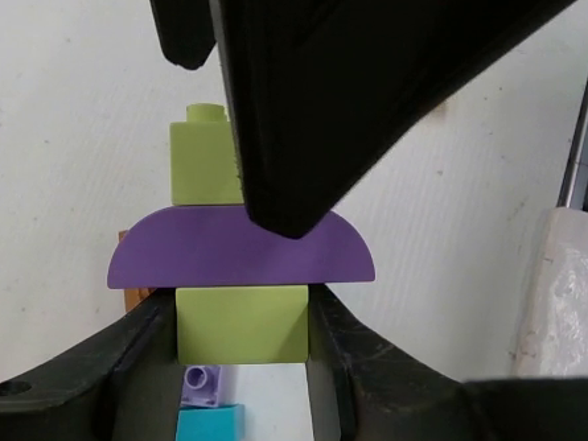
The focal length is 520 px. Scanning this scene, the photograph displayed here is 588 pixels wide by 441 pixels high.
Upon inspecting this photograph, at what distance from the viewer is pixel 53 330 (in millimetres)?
330

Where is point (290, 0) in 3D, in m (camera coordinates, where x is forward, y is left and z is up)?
(0.064, 0.001, 0.027)

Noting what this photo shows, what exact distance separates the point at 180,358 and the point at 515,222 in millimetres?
268

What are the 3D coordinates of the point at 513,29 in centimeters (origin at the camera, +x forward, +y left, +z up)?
(7.2, -2.9, 2.6)

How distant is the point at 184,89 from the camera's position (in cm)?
37.7

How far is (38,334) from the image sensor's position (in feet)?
1.08

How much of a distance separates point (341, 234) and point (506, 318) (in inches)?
9.03

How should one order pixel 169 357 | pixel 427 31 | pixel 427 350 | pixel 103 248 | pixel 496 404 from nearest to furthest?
1. pixel 496 404
2. pixel 427 31
3. pixel 169 357
4. pixel 427 350
5. pixel 103 248

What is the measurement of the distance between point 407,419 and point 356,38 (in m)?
0.05

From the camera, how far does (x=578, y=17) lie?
14.52 inches

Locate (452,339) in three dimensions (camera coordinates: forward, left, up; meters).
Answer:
(0.311, -0.094, -0.071)

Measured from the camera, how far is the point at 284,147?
0.08m

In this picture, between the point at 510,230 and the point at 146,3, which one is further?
the point at 146,3

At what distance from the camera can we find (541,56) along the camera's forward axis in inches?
14.27

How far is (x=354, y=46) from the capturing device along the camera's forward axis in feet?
0.23

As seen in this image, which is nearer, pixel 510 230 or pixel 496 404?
pixel 496 404

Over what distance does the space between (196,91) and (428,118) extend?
0.17m

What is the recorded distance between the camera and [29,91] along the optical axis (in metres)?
0.39

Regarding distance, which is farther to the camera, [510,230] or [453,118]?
[453,118]

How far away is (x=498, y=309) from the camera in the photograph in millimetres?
314

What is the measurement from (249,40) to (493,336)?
28.9 centimetres

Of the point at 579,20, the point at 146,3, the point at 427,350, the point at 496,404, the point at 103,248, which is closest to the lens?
the point at 496,404
